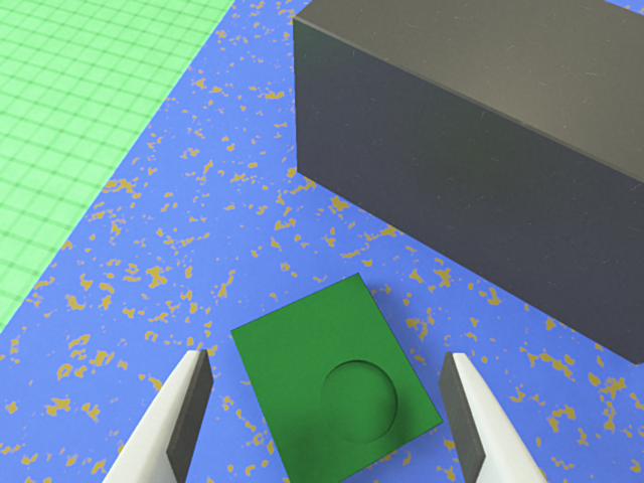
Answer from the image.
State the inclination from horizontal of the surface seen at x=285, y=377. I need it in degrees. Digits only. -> 0
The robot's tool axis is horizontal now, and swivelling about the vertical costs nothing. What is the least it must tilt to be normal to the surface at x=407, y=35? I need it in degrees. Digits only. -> 90
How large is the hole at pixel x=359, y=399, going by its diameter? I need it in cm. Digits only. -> 3
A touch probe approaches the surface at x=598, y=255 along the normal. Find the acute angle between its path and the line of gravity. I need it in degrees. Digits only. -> 90
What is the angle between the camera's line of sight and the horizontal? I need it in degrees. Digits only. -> 63
